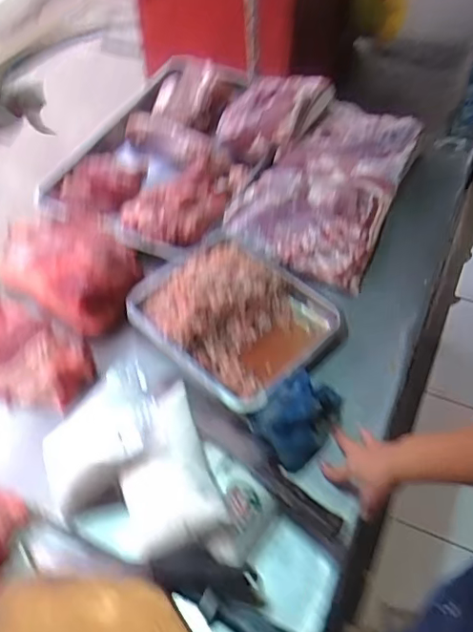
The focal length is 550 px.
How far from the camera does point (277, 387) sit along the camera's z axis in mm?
807

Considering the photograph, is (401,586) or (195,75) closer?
(401,586)

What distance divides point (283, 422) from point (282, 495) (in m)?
0.121

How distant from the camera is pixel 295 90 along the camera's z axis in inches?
48.36

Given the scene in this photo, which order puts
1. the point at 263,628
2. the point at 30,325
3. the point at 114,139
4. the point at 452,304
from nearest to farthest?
the point at 263,628
the point at 30,325
the point at 114,139
the point at 452,304

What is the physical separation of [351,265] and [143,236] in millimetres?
394

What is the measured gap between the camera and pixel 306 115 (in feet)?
3.840

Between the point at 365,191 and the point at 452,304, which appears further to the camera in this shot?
the point at 452,304

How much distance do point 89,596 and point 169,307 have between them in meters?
0.449

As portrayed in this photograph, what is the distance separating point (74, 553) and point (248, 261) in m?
0.544

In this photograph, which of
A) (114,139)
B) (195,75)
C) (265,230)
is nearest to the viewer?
(265,230)

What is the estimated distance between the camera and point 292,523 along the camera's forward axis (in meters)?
0.745

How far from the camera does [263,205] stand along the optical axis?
3.506 feet

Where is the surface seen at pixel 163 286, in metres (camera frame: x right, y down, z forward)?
(-0.128, -0.051, 0.967)

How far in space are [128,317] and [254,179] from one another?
43.4 centimetres

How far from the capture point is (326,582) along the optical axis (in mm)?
689

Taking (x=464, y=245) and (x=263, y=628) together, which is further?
(x=464, y=245)

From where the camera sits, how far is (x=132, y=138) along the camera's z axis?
4.239 feet

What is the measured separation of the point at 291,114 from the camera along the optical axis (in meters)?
1.153

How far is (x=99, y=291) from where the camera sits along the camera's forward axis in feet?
3.037

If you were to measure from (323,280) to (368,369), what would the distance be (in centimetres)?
18.4

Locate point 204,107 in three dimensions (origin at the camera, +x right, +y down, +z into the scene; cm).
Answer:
(-7.3, -48.1, 128.1)

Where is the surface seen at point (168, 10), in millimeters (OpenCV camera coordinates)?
(-126, -566, 1034)
